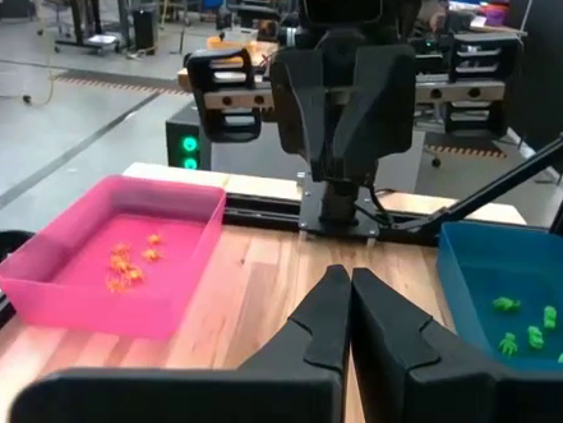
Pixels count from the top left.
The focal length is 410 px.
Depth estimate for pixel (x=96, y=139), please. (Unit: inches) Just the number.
123.9

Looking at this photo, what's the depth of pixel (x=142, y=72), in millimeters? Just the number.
4756

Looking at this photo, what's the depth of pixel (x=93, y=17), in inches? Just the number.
209.7

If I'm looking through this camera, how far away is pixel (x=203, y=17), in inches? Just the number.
223.7

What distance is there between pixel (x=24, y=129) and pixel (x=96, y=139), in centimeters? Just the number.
55.8

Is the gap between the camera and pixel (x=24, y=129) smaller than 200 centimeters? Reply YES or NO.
NO

